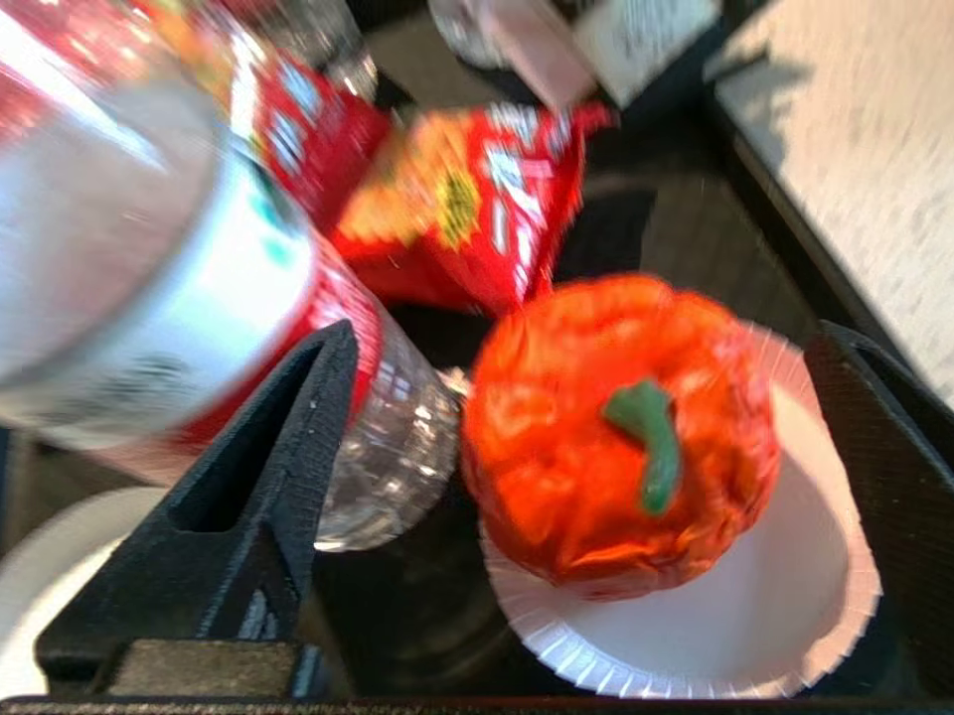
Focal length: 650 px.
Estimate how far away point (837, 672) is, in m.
0.159
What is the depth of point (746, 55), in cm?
26.3
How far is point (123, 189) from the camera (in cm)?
9.3
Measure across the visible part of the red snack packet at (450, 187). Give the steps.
Real size ≈ 7.0 cm
Edges: (374, 159), (564, 229)
Apparent size = √((564 − 374)² + (229 − 159)²) = 202 px
